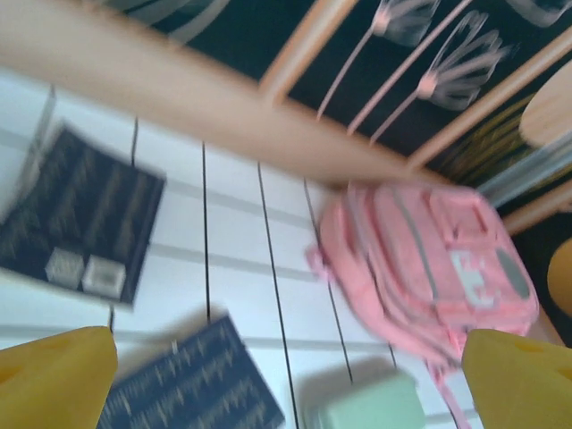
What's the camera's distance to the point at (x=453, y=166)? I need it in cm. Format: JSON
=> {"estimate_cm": 74.6}
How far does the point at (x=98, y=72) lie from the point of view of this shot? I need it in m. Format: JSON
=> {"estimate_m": 0.444}
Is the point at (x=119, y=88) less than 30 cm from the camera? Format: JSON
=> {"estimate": false}
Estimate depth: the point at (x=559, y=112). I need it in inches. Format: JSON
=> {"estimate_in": 26.2}
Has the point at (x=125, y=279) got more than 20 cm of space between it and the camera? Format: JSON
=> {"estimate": true}
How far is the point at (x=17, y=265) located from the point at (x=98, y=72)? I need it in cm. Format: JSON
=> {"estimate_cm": 27.0}
